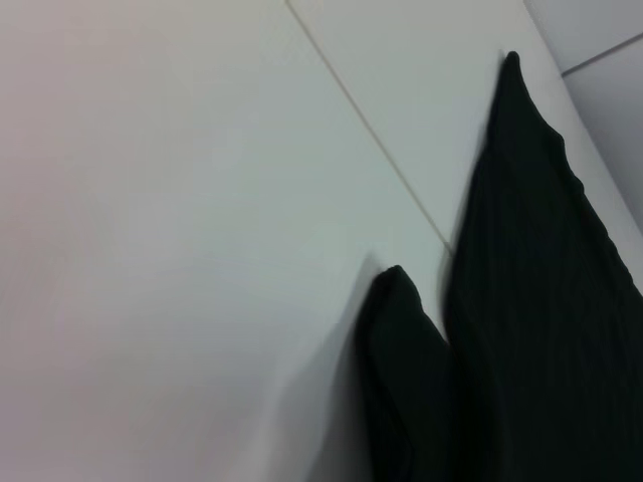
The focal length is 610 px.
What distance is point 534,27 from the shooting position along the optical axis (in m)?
0.787

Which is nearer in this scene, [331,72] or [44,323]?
[44,323]

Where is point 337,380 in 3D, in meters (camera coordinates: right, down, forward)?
(0.008, 0.049, 0.223)

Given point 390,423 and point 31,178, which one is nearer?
point 31,178

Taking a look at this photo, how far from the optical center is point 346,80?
0.313 metres

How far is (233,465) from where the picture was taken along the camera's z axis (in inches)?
6.79

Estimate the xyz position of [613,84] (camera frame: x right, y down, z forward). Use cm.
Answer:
(39.1, -21.0, 80.9)

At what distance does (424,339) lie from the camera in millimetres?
272

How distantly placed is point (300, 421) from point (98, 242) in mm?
87

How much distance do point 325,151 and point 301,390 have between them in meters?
0.114

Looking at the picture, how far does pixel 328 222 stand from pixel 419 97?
165 mm

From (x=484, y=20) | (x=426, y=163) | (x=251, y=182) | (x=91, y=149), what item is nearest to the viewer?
(x=91, y=149)

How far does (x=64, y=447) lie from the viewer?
13.8 cm

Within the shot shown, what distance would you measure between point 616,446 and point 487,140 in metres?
0.235

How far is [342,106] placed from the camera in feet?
0.987

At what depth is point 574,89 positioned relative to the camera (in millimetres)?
827

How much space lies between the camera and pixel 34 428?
134mm

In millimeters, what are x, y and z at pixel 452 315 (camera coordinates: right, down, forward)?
(70, 36, 311)

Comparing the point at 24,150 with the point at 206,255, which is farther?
the point at 206,255

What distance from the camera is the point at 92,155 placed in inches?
6.78

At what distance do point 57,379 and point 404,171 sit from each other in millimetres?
228

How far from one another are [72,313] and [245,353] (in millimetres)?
58

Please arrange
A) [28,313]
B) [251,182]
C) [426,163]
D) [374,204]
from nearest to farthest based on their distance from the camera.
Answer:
[28,313]
[251,182]
[374,204]
[426,163]
